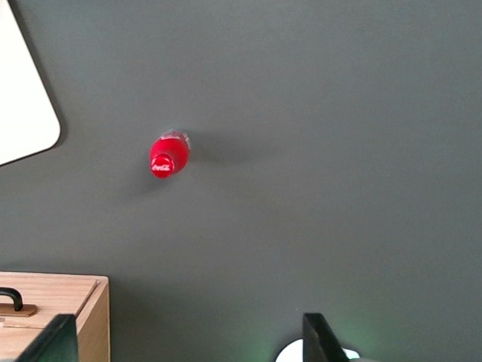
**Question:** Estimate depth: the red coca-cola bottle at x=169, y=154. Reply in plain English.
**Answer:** From where the picture was taken, the red coca-cola bottle at x=169, y=154 is about 49.0cm away.

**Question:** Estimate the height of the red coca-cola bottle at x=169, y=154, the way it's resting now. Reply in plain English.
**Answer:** The red coca-cola bottle at x=169, y=154 rises 14.0cm from the table.

